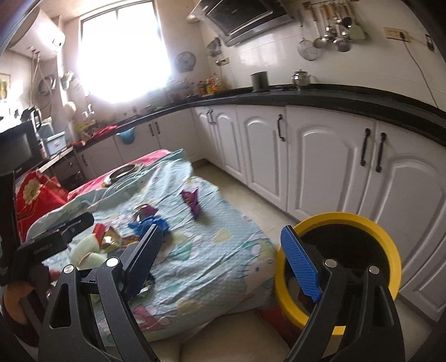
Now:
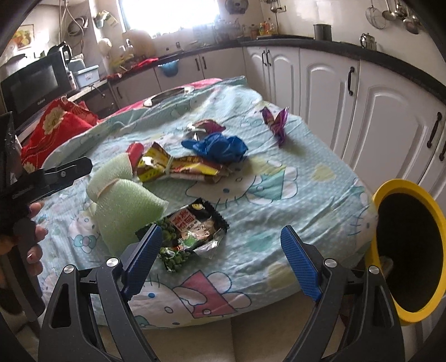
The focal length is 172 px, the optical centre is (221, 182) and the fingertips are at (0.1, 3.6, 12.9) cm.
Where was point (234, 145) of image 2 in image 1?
[158, 226]
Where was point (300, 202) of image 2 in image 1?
[199, 260]
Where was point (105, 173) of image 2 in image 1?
[82, 248]
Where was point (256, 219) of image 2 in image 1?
[171, 274]
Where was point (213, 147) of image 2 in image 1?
[144, 230]
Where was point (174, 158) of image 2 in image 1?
[122, 238]
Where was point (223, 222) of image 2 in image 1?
[152, 276]
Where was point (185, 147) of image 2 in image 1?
[130, 228]
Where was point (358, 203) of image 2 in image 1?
[248, 254]
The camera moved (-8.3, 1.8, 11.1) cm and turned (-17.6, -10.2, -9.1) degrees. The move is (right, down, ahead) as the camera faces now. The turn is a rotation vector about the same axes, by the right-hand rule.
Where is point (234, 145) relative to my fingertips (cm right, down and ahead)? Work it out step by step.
Same point in image 1: (158, 226)
Lens distortion: too large to triangulate
Depth ≈ 21.1 cm
Right of the camera ≈ 1.6 cm
Down from the camera ≈ -4.7 cm
Offset = (right, down, depth) - fingertips = (1.6, -4.7, 21.1) - (0.1, 3.6, 12.9) = (1.5, -8.3, 8.2) cm
Between the fingers? no
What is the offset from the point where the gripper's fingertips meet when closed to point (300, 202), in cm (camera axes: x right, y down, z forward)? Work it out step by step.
Same point in image 1: (199, 260)
Lens distortion: too large to triangulate
Depth ≈ 16.5 cm
Right of the camera ≈ 8.3 cm
Down from the camera ≈ 2.1 cm
Offset = (right, down, depth) - fingertips = (8.3, 2.1, 16.5) - (0.1, 3.6, 12.9) = (8.2, -1.5, 3.6) cm
Between the fingers? no
